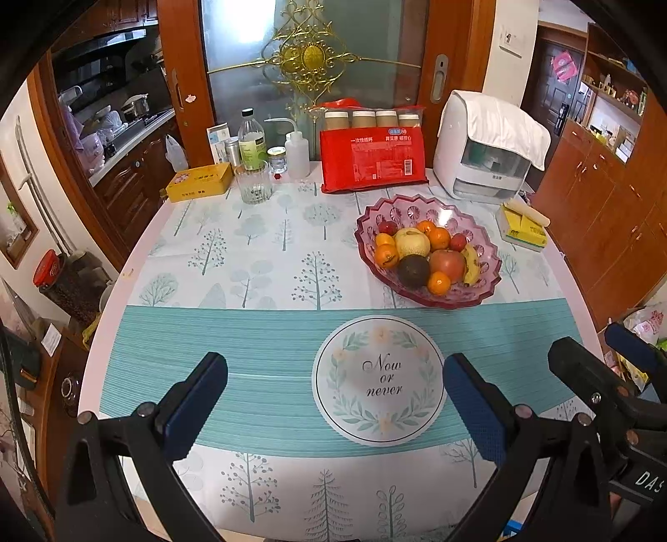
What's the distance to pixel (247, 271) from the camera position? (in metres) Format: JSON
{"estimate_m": 0.464}
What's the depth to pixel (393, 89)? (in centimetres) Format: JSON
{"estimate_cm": 57.4}
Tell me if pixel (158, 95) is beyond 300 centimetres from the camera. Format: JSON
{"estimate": false}
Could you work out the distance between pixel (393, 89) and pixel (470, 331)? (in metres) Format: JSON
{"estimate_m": 0.672}
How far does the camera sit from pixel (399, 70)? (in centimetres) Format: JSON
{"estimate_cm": 51.8}
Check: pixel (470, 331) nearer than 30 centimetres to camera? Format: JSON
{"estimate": false}
